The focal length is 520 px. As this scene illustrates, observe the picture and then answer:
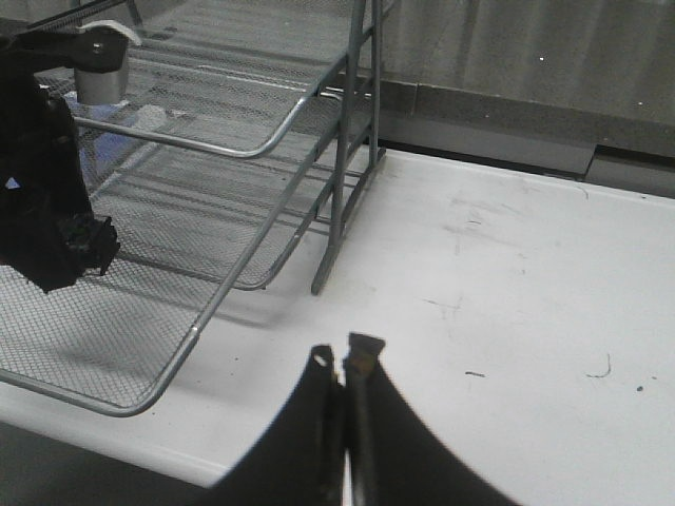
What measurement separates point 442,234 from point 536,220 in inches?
4.53

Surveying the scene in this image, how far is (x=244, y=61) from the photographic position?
500 mm

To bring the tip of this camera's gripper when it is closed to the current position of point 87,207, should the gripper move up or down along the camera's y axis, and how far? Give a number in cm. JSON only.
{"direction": "up", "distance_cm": 5.4}

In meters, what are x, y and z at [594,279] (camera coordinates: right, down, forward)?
(0.255, 0.038, 0.514)

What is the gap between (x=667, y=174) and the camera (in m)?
0.63

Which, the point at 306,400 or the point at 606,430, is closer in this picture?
the point at 306,400

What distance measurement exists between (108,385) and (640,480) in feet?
1.25

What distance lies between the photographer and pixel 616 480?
1.155 feet

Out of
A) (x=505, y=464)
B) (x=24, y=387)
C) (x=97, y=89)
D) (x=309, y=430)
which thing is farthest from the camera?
(x=505, y=464)

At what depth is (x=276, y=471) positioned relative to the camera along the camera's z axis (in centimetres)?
6.8

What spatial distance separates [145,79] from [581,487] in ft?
1.51

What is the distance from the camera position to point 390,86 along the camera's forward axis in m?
0.65

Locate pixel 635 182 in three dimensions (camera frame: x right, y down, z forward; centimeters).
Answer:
(37.0, -7.1, 64.3)

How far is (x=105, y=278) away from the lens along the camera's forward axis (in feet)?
1.57

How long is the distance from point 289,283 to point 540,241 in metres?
0.28

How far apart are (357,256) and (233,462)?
9.32 inches

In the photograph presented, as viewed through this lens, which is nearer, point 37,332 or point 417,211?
point 37,332

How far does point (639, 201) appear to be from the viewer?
629 millimetres

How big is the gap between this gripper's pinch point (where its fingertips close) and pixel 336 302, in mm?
357

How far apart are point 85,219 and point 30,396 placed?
0.472ft

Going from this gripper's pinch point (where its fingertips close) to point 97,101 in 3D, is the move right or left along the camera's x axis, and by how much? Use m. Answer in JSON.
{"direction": "left", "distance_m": 0.129}

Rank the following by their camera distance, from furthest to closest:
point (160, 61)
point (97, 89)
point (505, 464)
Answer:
point (160, 61) → point (505, 464) → point (97, 89)

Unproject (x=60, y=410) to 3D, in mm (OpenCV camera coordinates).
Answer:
(-194, 121, 372)

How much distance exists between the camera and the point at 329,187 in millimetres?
484

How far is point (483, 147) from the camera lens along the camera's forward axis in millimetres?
669

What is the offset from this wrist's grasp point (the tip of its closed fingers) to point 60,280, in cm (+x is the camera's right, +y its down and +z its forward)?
(-17.3, -0.7, 21.0)

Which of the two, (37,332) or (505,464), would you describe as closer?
(505,464)
